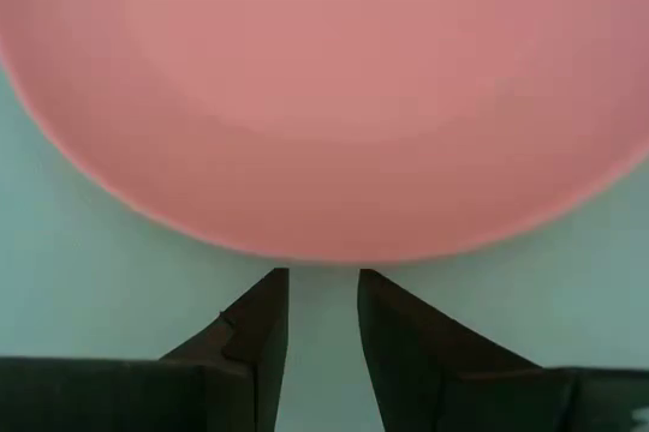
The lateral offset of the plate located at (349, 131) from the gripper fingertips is 0.010m right.
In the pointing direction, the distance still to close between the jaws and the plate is 0.034m.
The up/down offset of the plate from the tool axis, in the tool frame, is 0.039m up.
